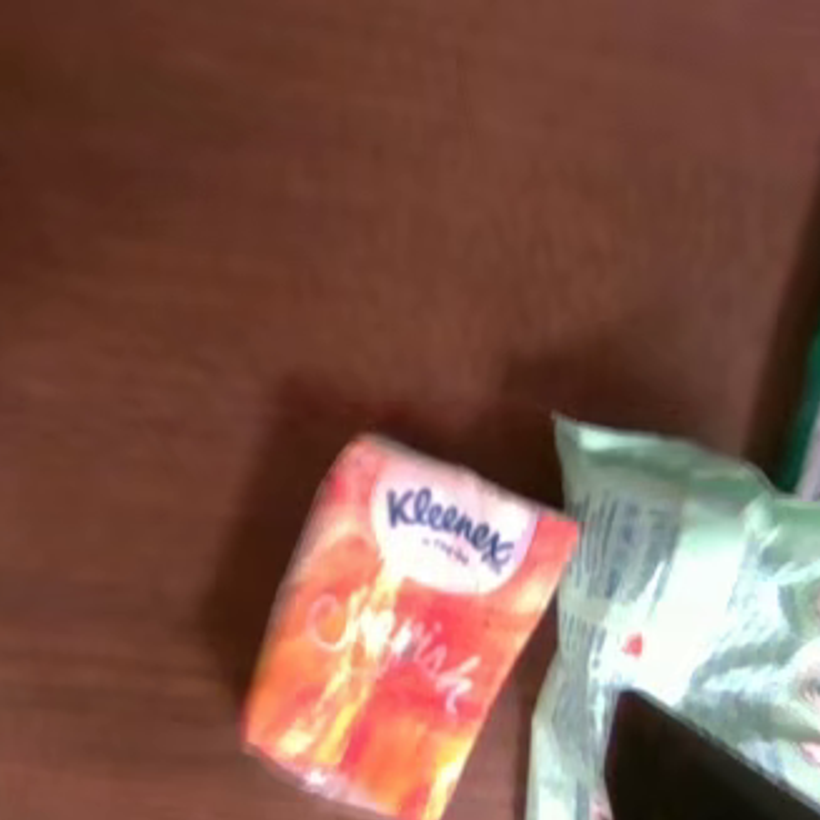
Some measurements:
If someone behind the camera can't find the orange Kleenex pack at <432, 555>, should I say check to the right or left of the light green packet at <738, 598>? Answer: left
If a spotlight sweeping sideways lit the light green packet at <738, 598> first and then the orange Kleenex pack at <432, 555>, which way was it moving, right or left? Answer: left
